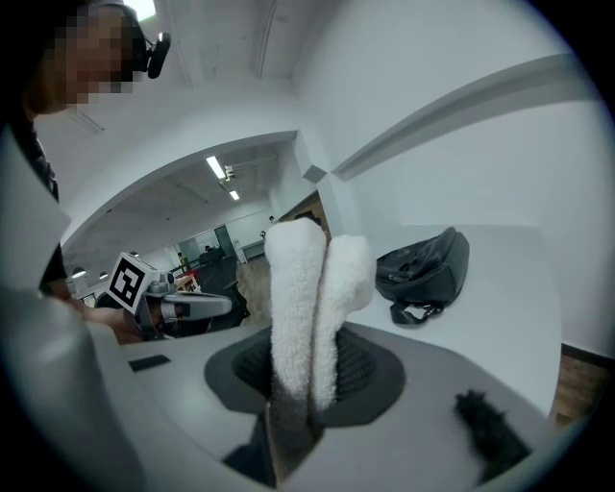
Tell me: the backpack at pixel (x=424, y=266) or the cloth at pixel (x=307, y=307), which is nearer the camera?
A) the backpack B) the cloth

B

Tell me: pixel (x=219, y=251) or pixel (x=185, y=201), which is nearer the camera?
A) pixel (x=185, y=201) B) pixel (x=219, y=251)

B

Tell me: pixel (x=209, y=182) or pixel (x=287, y=321), which is nearer the camera?
A) pixel (x=287, y=321) B) pixel (x=209, y=182)

A

